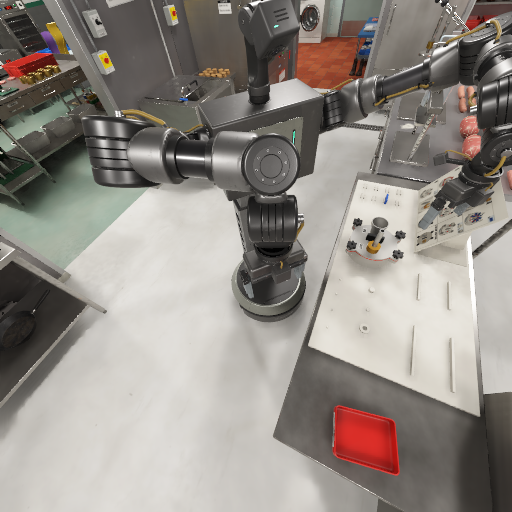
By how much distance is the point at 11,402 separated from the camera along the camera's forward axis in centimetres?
154.7

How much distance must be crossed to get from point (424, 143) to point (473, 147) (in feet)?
0.781

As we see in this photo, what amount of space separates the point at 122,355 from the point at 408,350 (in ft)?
5.888

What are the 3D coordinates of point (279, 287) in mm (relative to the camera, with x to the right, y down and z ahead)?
(165, 222, 1594)

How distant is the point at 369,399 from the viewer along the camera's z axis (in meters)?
0.695

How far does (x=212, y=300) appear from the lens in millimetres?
1858

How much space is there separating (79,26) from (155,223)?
1.551 metres

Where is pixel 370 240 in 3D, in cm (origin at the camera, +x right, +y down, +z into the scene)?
(46.8, -6.3, 92.7)

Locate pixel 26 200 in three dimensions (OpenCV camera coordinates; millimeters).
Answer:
(-2895, -700, 2858)

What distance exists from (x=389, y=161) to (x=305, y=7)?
6.336 meters

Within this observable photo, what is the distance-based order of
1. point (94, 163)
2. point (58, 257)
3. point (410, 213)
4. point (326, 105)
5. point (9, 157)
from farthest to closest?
point (9, 157) > point (58, 257) > point (410, 213) > point (326, 105) > point (94, 163)

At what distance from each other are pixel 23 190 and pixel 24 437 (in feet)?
9.880

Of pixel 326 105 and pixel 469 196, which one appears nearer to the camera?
pixel 469 196

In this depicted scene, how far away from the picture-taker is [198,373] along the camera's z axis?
61.19 inches

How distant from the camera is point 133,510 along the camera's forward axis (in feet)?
3.940

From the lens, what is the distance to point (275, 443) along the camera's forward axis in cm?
130.9

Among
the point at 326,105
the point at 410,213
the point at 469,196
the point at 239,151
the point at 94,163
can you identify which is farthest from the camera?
the point at 410,213

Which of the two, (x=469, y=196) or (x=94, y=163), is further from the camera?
(x=469, y=196)

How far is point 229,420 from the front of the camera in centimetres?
138.9

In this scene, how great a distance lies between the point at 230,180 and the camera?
1.005 ft

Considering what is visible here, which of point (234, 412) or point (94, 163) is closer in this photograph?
point (94, 163)

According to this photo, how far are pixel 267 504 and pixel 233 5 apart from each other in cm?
384.6

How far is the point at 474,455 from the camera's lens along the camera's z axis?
0.606m
